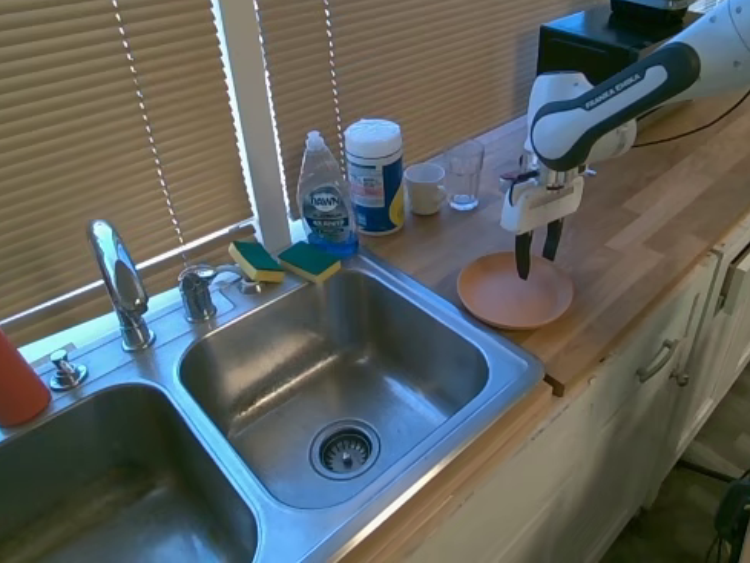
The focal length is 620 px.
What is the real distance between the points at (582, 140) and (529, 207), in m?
0.18
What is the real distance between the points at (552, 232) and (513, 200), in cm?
16.1
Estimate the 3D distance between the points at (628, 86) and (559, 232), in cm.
37.2
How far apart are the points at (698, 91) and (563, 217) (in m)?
0.38
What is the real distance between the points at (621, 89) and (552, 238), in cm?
37.3
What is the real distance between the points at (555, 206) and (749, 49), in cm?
41.1
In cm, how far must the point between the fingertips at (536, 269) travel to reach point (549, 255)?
4.0
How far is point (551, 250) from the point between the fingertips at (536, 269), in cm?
4.5
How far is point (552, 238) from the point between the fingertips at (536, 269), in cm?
6.2
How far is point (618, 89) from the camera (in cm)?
79.0
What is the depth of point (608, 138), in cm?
87.6
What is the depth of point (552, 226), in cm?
108.8
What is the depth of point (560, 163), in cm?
86.2
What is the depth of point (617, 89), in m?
0.79
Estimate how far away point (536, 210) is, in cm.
100.1
